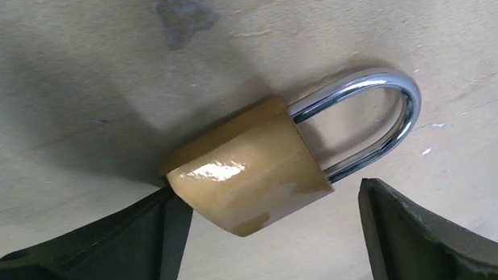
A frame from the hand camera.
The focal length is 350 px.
If you pan a magnifier downward starting at the photo's top edge, which of the shackle or the padlock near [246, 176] does it pass over first?
the shackle
Pulling the shackle to centre it in the picture: is the trailing edge its right or left side?
right
In a left-right flipped copy of this picture, which side would the shackle be on relative to the padlock, right or left?
left
